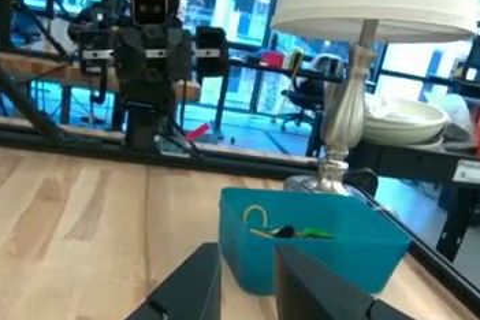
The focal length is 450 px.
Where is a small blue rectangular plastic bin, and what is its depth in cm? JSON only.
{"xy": [364, 249], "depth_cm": 44.0}
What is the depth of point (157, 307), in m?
0.072
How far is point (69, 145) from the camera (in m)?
0.726
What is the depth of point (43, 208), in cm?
53.3
